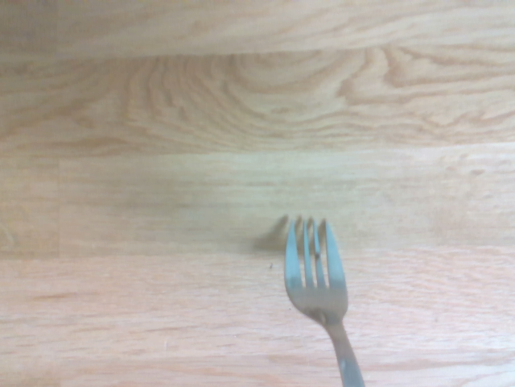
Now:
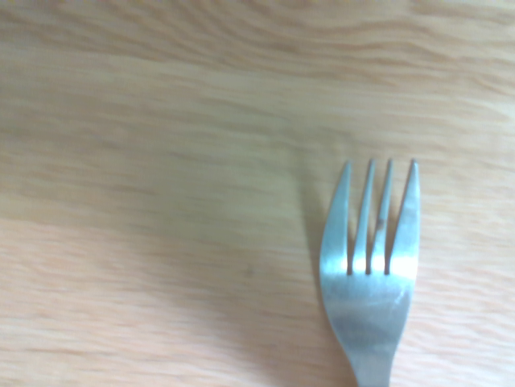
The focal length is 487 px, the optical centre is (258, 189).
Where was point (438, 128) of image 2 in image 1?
[373, 169]
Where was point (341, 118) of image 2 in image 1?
[314, 171]
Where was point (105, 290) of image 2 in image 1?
[190, 290]
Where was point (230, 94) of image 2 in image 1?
[248, 166]
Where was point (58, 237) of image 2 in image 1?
[159, 262]
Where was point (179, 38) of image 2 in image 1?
[216, 139]
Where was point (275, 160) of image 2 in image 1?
[279, 200]
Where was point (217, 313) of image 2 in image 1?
[257, 295]
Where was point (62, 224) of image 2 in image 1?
[161, 254]
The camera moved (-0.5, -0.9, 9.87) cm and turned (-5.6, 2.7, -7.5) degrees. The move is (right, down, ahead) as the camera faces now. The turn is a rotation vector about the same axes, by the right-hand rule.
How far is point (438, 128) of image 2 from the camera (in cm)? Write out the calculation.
In image 1: (373, 169)
Lens distortion: small
Without the rotation = (373, 169) rotated by (5.6, -2.7, 7.5) degrees = (355, 135)
Shift in x = 355 - 438 = -83 px
Pixels from centre = 355 - 258 = 97 px
Depth = (focal length * move right - pixels from centre * move ahead) / shift = (487 * (-0.5) - 97 * 9.87) / (-83) = (-243.5 - 957.39) / (-83) = -1200.89 / (-83) = 14.5 cm
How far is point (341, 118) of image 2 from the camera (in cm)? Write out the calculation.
In image 1: (314, 171)
Lens distortion: small
Without the rotation = (314, 171) rotated by (5.6, -2.7, 7.5) degrees = (296, 129)
Shift in x = 296 - 341 = -45 px
Pixels from centre = 296 - 258 = 38 px
Depth = (focal length * move right - pixels from centre * move ahead) / shift = (487 * (-0.5) - 38 * 9.87) / (-45) = (-243.5 - 375.06) / (-45) = -618.56 / (-45) = 13.7 cm
